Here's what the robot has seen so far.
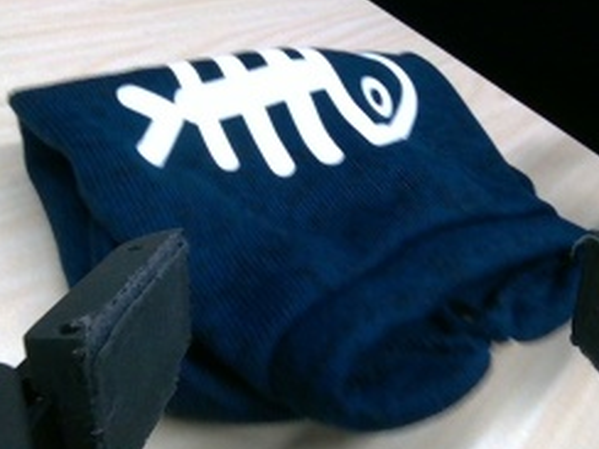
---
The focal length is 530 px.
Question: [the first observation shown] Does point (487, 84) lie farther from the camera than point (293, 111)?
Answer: yes

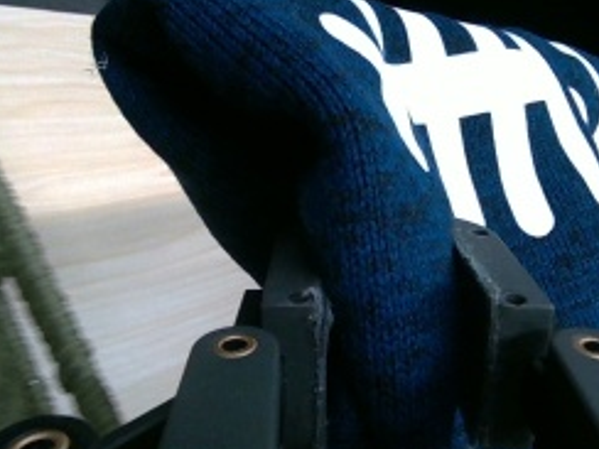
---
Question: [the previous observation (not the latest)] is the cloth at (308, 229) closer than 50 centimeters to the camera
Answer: yes

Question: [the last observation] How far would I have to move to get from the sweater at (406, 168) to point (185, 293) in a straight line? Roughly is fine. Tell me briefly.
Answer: The distance is about 28 centimeters.

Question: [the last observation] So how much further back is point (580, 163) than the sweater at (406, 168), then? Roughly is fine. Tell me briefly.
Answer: 7 centimeters more distance.

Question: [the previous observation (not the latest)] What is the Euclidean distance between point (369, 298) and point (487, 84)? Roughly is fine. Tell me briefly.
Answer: Roughly 29 centimeters in a straight line.

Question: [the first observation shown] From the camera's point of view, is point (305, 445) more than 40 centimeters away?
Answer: no

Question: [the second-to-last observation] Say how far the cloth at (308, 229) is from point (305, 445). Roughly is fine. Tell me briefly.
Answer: Straight line: 7 centimeters.

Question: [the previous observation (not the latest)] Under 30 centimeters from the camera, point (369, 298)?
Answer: yes

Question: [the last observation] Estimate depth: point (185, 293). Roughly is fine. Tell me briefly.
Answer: Looks like 34 centimeters.

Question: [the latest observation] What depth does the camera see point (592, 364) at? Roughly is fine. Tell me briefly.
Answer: It's roughly 6 centimeters from the lens.

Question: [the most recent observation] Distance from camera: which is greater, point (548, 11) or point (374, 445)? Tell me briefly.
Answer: Point (548, 11).

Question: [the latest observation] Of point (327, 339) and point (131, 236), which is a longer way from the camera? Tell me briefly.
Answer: The more distant is point (131, 236).

